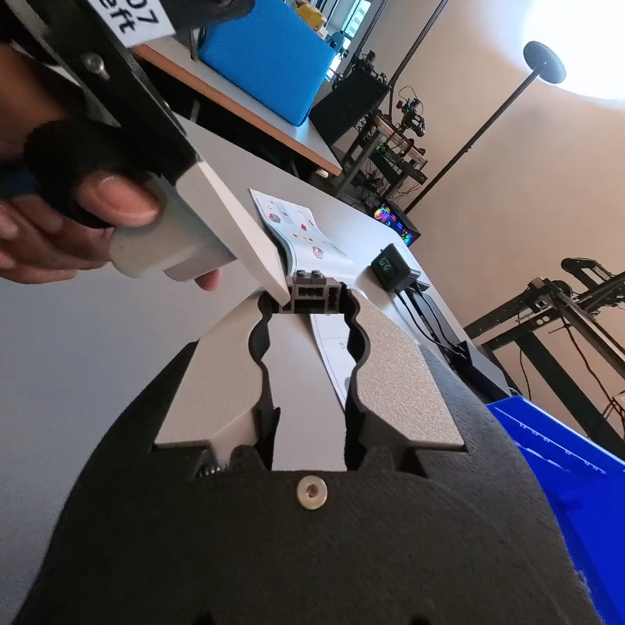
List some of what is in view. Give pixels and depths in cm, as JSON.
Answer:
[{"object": "grey table", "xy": [101, 338], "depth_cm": 17.7}, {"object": "black adapter", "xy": [392, 267], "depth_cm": 47.7}, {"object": "small grey lego assembly", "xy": [311, 291], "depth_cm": 13.7}]

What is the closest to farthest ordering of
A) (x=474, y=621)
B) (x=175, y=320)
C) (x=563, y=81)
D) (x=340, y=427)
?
1. (x=474, y=621)
2. (x=175, y=320)
3. (x=340, y=427)
4. (x=563, y=81)

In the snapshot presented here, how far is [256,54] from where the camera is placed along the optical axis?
867 millimetres

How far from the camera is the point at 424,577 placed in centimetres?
4.1

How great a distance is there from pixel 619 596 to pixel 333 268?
0.53 m

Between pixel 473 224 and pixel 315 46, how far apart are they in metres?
2.35

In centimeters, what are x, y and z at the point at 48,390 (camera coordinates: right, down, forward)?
(-14.7, 4.4, 14.6)

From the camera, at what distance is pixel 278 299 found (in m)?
0.12

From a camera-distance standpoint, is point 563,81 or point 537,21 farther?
point 537,21

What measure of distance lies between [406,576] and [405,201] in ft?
11.80

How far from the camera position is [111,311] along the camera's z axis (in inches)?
7.53

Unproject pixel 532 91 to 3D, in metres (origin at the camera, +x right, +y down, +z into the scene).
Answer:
(1.963, -1.965, 2.337)

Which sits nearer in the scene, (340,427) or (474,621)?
(474,621)

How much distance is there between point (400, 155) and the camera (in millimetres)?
2573

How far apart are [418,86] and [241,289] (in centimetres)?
437.0

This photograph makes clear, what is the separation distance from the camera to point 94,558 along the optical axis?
4.5 cm

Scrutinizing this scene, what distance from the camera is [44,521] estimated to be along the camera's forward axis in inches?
4.69

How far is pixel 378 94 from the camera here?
1.16m
